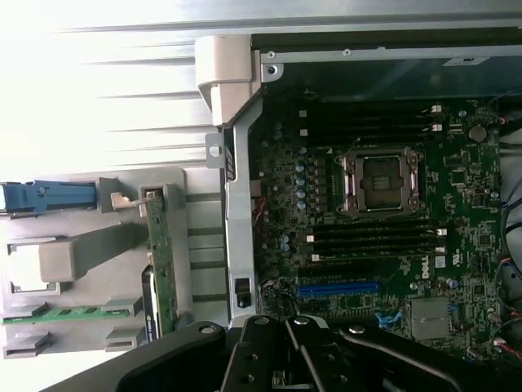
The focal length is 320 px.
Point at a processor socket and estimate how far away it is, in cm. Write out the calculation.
Position in the image: (381, 177)
Endpoints: (344, 184), (417, 181)
Size in pixels = √((417 − 344)² + (184 − 181)²) = 73 px
Physical size ≈ 8.4 cm
Depth = focal length × physical size / size in pixels = 320 × 8.4 / 73 = 36.8 cm
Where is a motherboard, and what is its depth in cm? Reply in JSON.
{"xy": [376, 196], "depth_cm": 36.0}
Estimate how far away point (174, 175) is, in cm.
37.2
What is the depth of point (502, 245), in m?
0.369
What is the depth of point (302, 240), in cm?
35.9
